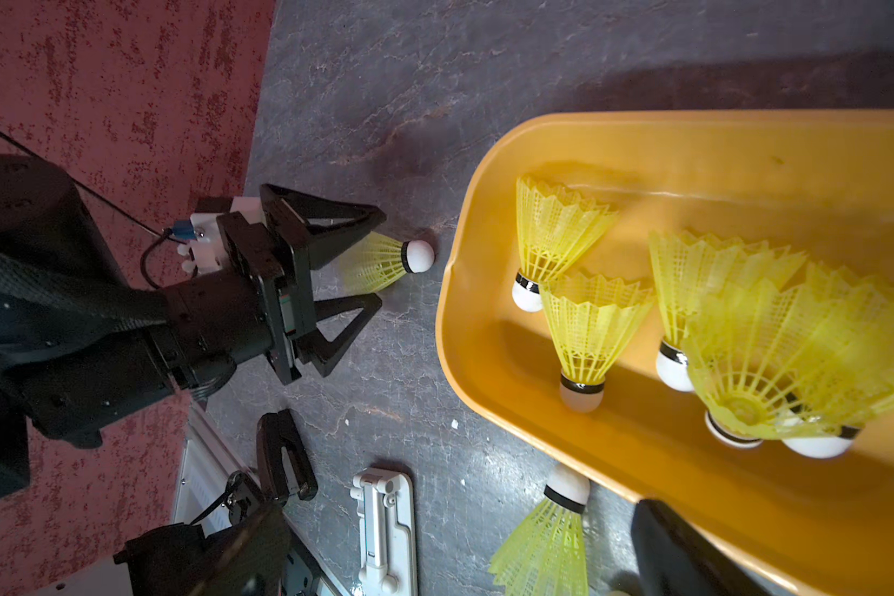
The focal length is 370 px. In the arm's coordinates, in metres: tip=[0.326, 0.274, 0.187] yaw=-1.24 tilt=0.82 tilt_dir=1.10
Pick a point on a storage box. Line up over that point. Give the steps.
Storage box: pixel (450, 336)
Where the gripper would land: (614, 429)
Gap right in the image ≈ -0.092 m
Gap up in the image ≈ 0.053 m
Image right, in the arm's axes = (cos(yaw), sin(yaw)) = (cos(-1.24), sin(-1.24)) = (0.325, -0.946)
Image up, in the arm's axes = (-sin(yaw), cos(yaw)) = (0.946, 0.325)
Move = gap right * image right + gap up * image up = -0.092 * (0.325, -0.946) + 0.053 * (0.946, 0.325) = (0.020, 0.104) m
Target = tip + move = (0.326, 0.274) + (0.020, 0.104) = (0.346, 0.378) m
Length of the move = sqrt(0.020^2 + 0.104^2) = 0.106 m
Lined up to begin with (within 0.02 m)? 0.106 >= 0.02, so no
